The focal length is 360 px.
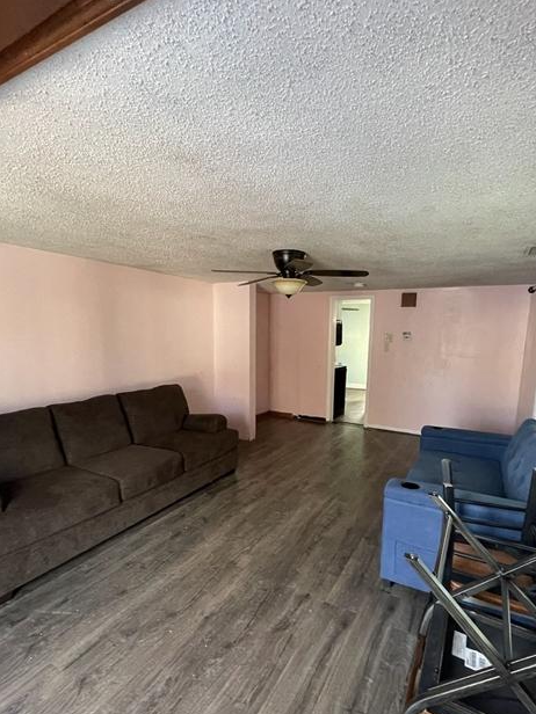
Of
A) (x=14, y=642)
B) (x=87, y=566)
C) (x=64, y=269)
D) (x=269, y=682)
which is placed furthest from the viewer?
(x=64, y=269)

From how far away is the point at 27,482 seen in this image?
2532 mm

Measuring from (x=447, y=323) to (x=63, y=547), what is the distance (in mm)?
5010

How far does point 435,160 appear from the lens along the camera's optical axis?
1.36 meters

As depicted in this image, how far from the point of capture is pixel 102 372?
376 cm

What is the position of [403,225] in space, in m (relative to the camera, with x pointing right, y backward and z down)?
(0.83, -2.18, -0.79)

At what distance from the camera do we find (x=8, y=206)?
2152 millimetres

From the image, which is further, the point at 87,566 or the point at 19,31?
the point at 87,566

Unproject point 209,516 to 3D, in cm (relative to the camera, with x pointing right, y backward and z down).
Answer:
(-48, -294, 136)

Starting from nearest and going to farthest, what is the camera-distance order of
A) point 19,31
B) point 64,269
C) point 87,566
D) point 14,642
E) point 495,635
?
point 19,31
point 495,635
point 14,642
point 87,566
point 64,269

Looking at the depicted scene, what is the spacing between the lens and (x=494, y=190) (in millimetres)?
1611

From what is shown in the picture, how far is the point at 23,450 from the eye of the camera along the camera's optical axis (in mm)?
2694

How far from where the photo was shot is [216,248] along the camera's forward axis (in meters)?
2.91

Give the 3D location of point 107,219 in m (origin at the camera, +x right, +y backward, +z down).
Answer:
(-0.95, -2.30, -0.80)

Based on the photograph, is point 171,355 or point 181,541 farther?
point 171,355

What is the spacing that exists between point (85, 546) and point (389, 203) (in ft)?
9.15

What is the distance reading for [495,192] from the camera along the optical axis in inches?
64.3

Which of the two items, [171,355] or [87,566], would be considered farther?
[171,355]

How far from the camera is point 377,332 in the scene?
18.0 feet

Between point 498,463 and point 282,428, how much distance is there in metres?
3.32

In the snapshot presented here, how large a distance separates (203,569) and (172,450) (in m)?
1.19

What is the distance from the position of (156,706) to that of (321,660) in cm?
74

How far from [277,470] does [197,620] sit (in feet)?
7.12
